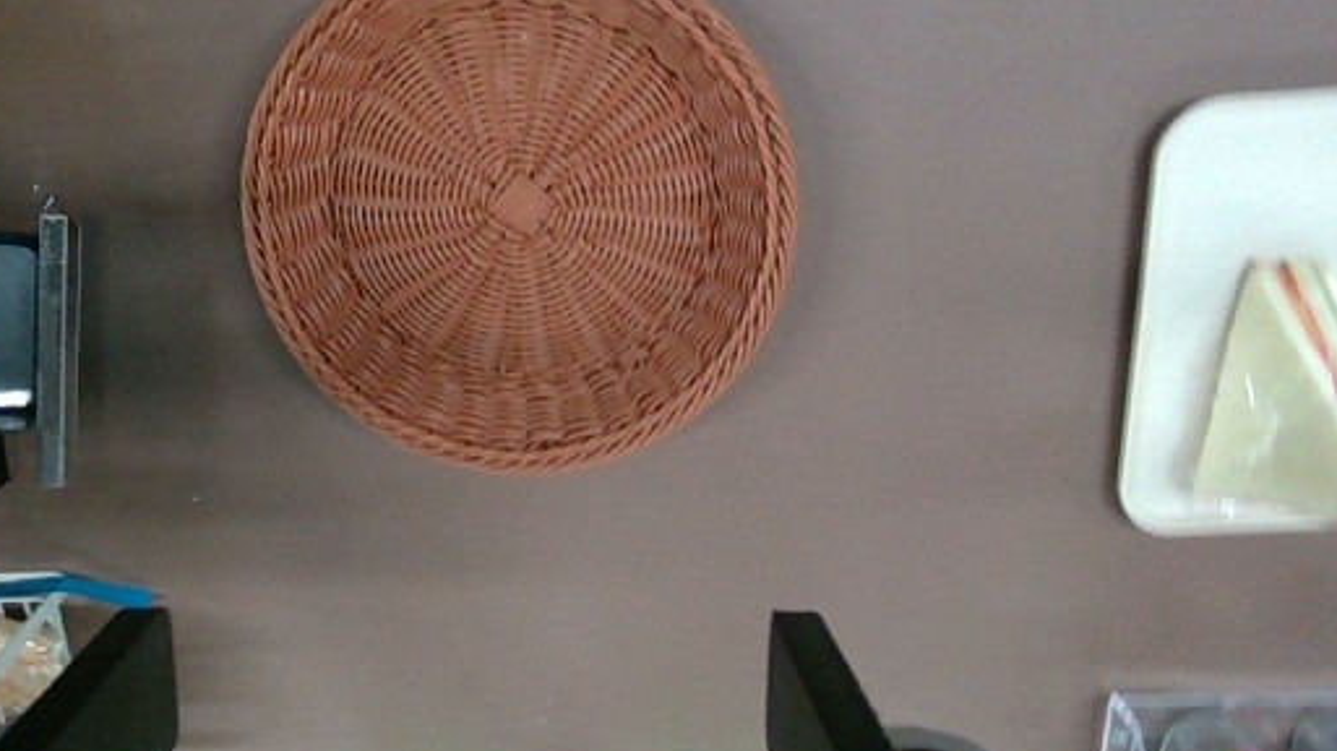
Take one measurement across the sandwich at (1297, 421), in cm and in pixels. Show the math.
True span ~ 14.9 cm
Edge pixels: (1282, 506), (1326, 270)
Apparent span = sqrt((1326 - 1282)**2 + (506 - 270)**2) = 240 px
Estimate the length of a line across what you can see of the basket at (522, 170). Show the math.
True span ~ 29.0 cm
Edge pixels: (243, 199), (796, 199)
Apparent span = 796 - 243 = 553 px
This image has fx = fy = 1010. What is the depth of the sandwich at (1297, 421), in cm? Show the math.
Depth = focal length * true span / apparent span = 1010 * 14.9 / 240 = 62.7 cm
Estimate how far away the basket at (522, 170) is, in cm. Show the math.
Depth = focal length * true span / apparent span = 1010 * 29.0 / 553 = 53.0 cm
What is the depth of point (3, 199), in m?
0.60
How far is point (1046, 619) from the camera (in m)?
0.65
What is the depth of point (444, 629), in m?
0.68
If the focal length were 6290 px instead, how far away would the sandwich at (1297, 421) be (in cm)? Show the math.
Depth = focal length * true span / apparent span = 6290 * 14.9 / 240 = 390.5 cm
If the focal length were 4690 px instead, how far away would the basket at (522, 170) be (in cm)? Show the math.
Depth = focal length * true span / apparent span = 4690 * 29.0 / 553 = 245.9 cm
